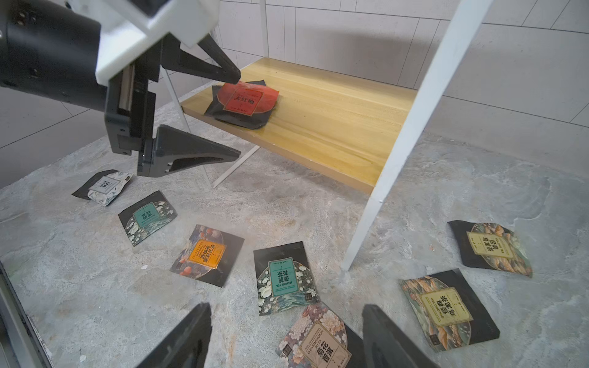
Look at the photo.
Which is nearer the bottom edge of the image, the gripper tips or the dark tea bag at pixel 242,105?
The gripper tips are closer to the bottom edge than the dark tea bag at pixel 242,105.

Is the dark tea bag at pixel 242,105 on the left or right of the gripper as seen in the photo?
Left, as far as I can tell.

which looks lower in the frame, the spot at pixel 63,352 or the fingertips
The spot at pixel 63,352 is lower in the frame.

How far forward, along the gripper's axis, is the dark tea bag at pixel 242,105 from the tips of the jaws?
9.0 in more.

